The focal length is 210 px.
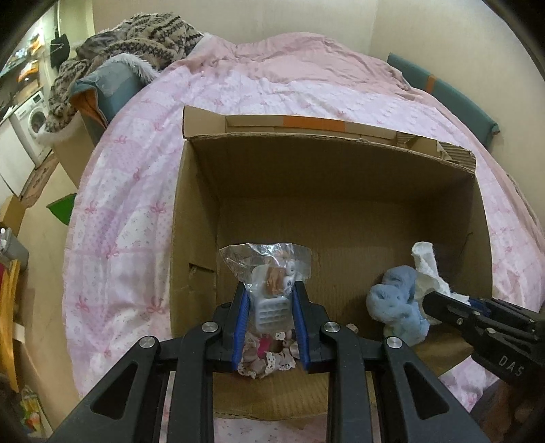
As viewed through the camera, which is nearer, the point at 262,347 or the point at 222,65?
the point at 262,347

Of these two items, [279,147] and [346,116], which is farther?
[346,116]

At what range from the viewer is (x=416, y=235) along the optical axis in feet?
0.732

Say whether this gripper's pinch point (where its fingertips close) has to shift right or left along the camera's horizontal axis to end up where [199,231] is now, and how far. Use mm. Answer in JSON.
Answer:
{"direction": "left", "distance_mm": 54}

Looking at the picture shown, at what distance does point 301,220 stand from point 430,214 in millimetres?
182

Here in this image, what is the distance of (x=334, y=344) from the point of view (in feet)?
0.225

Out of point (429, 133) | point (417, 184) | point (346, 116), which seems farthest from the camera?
point (429, 133)

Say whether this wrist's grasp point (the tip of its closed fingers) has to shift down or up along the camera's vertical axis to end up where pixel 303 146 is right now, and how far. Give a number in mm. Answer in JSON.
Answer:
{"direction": "up", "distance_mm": 94}

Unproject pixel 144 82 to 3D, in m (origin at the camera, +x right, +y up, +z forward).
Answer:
(-0.337, 0.399, 0.377)

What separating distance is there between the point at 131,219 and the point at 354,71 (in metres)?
1.189

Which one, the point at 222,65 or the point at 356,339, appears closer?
the point at 356,339

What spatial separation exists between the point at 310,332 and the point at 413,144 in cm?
31.9

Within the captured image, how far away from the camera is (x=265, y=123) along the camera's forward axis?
279mm

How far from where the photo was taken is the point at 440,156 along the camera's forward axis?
0.188 meters

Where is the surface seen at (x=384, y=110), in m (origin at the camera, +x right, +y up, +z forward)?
(0.388, 0.413, 0.547)

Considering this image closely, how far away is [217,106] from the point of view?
422mm

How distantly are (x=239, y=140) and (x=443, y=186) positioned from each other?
224 mm

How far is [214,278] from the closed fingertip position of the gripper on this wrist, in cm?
8.8

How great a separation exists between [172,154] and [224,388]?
13.38 inches

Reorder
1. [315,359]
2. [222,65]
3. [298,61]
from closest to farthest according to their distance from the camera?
[315,359] < [222,65] < [298,61]

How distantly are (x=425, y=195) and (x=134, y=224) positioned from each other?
14.67 inches

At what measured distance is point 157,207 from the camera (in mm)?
253

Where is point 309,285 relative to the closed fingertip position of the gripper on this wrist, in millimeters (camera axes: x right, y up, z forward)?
(40, -19, 74)

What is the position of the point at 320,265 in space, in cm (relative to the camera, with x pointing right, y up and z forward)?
(5.1, -3.5, 21.0)

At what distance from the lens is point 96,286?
19.2 cm

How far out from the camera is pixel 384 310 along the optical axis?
161 millimetres

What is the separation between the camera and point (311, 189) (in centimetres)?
20.7
